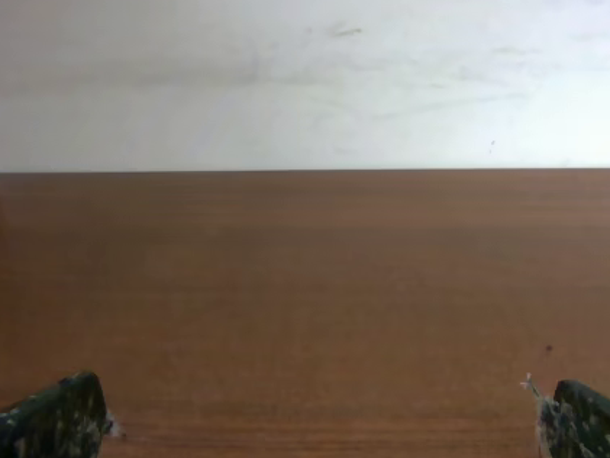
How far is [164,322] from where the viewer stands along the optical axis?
0.377 metres

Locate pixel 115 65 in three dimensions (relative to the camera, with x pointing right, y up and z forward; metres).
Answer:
(-0.240, 0.207, 0.613)

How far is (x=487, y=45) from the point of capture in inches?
20.98

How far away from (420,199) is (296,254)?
17.2 cm

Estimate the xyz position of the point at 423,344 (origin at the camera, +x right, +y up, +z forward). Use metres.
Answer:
(0.085, -0.083, 0.332)

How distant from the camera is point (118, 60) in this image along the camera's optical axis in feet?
1.995

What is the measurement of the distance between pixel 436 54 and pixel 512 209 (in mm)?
203

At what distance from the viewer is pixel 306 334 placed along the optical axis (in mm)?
351

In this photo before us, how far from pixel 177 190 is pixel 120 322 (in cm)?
24.5

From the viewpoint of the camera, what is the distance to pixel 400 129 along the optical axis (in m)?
0.596

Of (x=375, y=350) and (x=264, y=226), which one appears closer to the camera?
(x=375, y=350)

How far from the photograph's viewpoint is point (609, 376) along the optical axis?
0.292 m

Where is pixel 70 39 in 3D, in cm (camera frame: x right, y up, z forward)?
(-29.2, 23.6, 60.6)

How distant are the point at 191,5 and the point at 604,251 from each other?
0.518 metres

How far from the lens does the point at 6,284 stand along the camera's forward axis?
0.442m

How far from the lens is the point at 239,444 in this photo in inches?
10.83

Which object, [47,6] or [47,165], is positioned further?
[47,165]

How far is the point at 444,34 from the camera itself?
534mm

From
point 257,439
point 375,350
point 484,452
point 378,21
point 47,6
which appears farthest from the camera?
point 47,6

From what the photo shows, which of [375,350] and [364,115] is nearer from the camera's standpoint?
[375,350]

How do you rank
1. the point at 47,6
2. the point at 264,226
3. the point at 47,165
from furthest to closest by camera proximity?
the point at 47,165
the point at 47,6
the point at 264,226

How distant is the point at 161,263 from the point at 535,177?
0.441m

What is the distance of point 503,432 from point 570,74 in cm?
44.9
